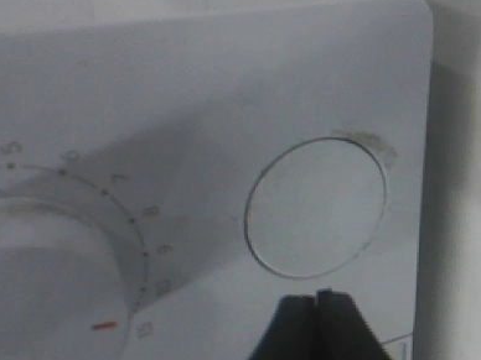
Operator: Tell me how far it is between the round flat button at x=315, y=207 and the timer knob at x=16, y=316. Give it in millimeters.
Robot: 63 mm
Operator: Ignore everything else; how wide is the round flat button? Give it in millimeters.
Robot: 35 mm
